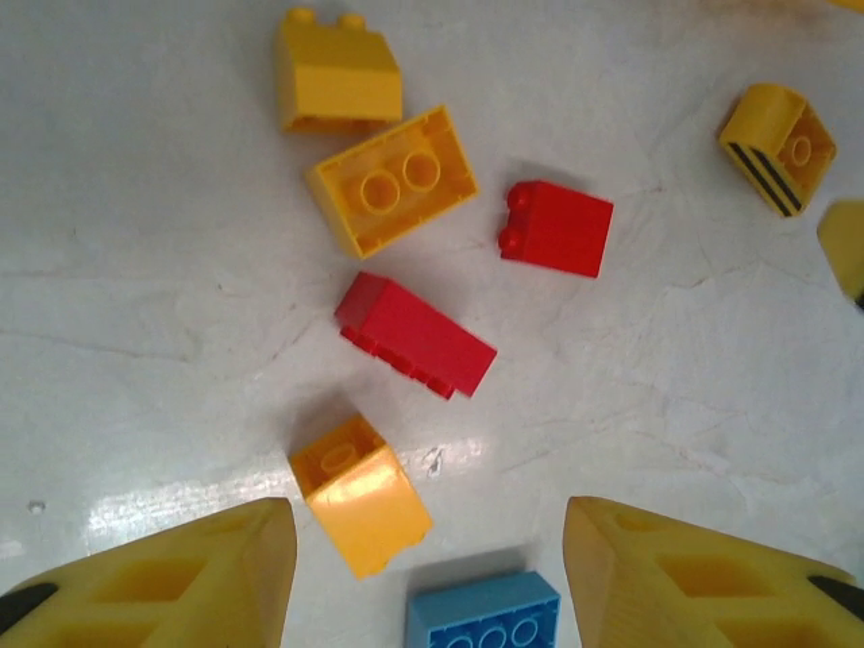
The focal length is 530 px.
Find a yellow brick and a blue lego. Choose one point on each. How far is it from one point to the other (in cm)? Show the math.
Yellow brick: at (397, 181), depth ≈ 17.1 cm
Blue lego: at (505, 610), depth ≈ 21.7 cm
Gap across the image ≈ 16.9 cm
Depth gap = 21.7 - 17.1 = 4.6 cm
Distance = sqrt(gap across the image^2 + depth gap^2) = sqrt(16.9^2 + 4.6^2) = 17.5 cm
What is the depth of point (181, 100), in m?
0.159
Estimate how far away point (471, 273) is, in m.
0.210
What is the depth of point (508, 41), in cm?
19.9
